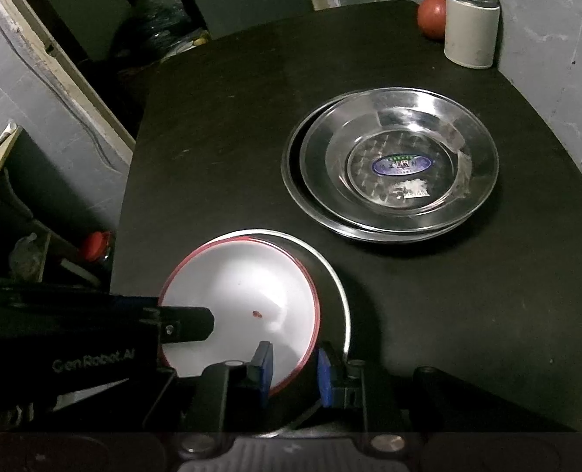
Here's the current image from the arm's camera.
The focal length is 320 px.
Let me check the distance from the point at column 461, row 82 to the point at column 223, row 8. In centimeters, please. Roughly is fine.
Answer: 98 centimeters
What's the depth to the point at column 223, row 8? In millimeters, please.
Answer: 921 millimeters
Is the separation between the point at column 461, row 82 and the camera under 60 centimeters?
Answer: yep
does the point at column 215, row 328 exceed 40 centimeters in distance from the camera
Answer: nope
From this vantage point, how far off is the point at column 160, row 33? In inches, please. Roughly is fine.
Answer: 52 inches
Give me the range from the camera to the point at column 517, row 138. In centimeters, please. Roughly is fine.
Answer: 25 centimeters
